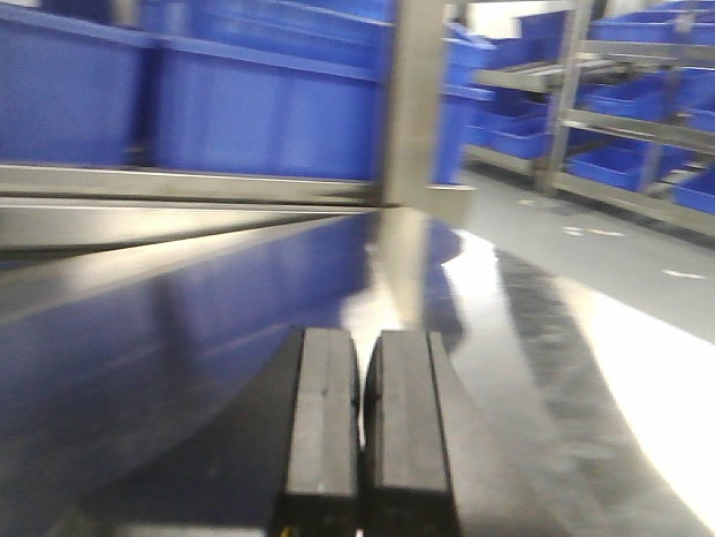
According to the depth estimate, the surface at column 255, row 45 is 69.7 cm from the camera.
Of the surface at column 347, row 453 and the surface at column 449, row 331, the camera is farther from the surface at column 449, row 331.
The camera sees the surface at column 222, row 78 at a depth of 65.5 cm.
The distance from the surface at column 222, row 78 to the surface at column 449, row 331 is 41.0 cm.
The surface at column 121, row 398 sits 33.4 cm from the camera.
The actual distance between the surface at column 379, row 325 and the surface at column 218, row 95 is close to 37.2 cm.
